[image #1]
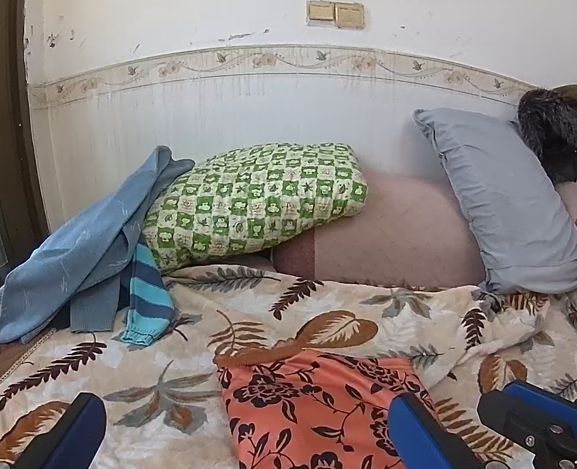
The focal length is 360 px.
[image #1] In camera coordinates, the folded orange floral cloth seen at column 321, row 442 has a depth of 12.8 in.
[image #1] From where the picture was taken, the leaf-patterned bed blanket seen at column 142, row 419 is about 15.5 in away.
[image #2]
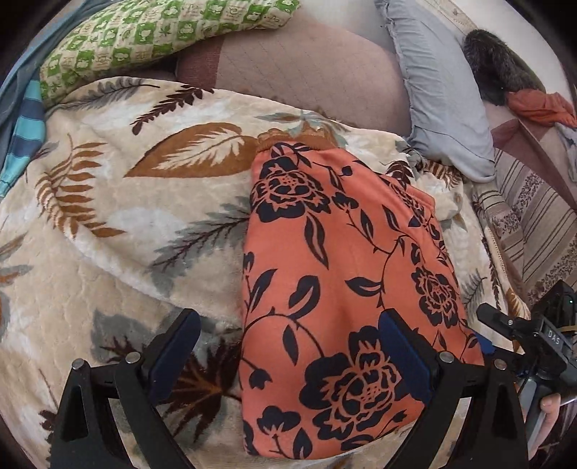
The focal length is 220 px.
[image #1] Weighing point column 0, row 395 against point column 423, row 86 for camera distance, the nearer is point column 0, row 395.
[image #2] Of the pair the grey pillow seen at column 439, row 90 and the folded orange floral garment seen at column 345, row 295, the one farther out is the grey pillow.
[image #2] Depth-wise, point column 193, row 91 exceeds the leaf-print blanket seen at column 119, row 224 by 4.3 in.
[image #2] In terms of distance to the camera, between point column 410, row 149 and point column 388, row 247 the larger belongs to point column 410, row 149.
